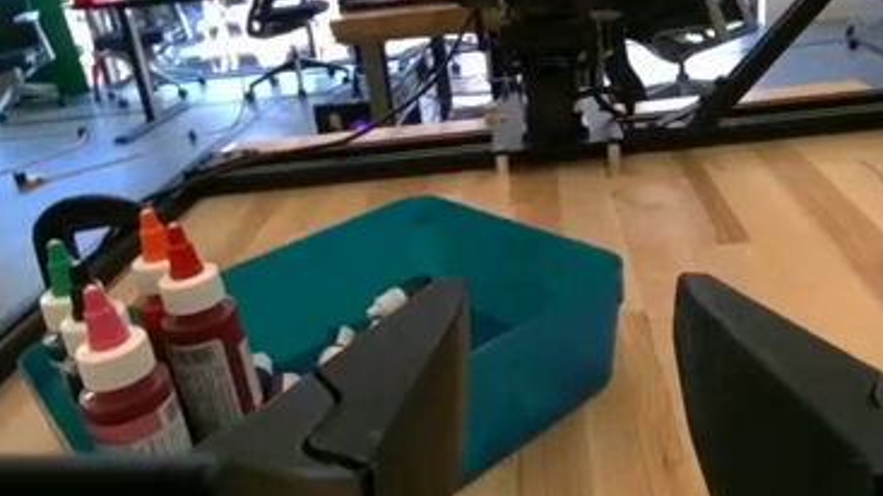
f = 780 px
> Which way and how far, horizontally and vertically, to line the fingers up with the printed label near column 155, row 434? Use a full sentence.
Pointing the fingers straight at the printed label near column 155, row 434 calls for a shift of 15.2 cm left and 14.8 cm down.
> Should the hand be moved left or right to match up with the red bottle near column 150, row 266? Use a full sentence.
To line up with the red bottle near column 150, row 266, the gripper must shift left.
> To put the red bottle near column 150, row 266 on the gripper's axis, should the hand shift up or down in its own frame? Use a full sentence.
To aim directly at the red bottle near column 150, row 266, the end effector must shift, in its own frame, down.
